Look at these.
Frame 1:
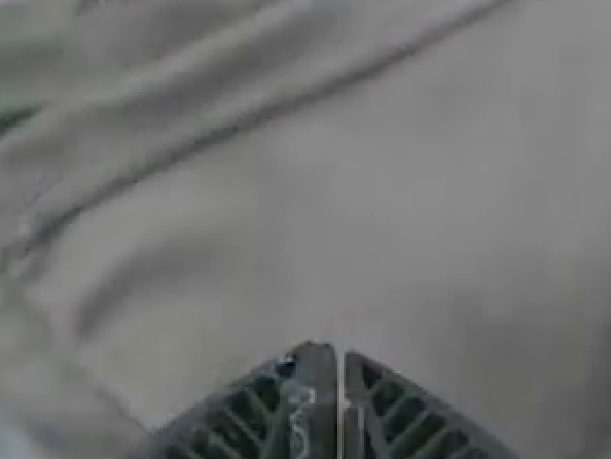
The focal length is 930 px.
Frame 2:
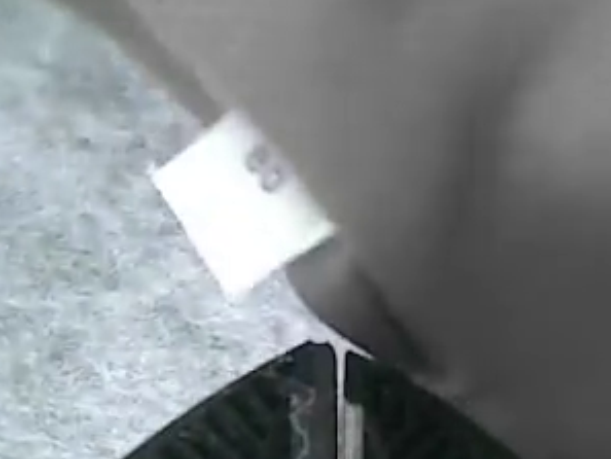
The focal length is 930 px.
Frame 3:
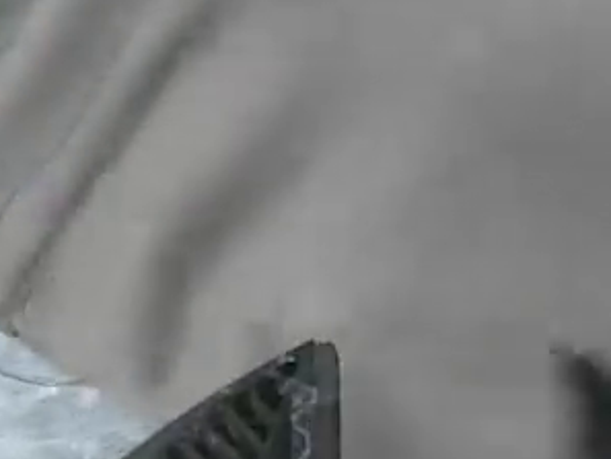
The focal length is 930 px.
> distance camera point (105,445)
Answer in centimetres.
20.2 cm
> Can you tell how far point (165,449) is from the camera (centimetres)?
11.0 cm
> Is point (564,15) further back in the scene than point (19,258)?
No
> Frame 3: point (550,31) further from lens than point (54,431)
No
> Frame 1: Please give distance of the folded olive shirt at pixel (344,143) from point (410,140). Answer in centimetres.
1.5 cm
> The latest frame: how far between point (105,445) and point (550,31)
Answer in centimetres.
12.4 cm
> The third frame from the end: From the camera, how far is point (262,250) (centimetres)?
20.3 cm
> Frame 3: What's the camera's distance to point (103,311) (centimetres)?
18.1 cm
